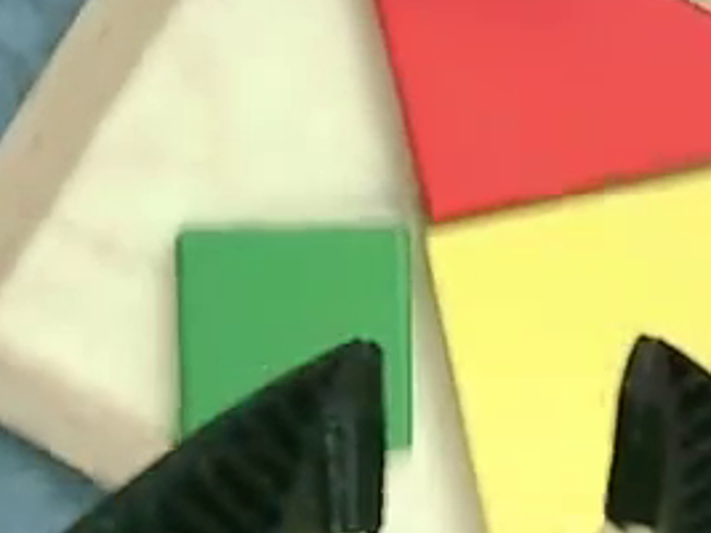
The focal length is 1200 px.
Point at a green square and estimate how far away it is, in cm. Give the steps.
Location: (280, 315)
Endpoints: (177, 335), (411, 335)
Size in pixels = 411 - 177 = 234 px
Real size ~ 3.6 cm
Distance = focal length * real size / size in pixels = 1200 * 3.6 / 234 = 18.5 cm
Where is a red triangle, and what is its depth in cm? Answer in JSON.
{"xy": [555, 46], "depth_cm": 18.4}
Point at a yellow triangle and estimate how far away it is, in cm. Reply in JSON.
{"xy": [608, 286], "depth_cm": 18.7}
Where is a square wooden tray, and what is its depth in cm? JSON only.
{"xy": [209, 113], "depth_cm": 19.1}
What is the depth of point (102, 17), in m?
0.18
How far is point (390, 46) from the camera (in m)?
0.18
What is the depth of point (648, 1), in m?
0.18
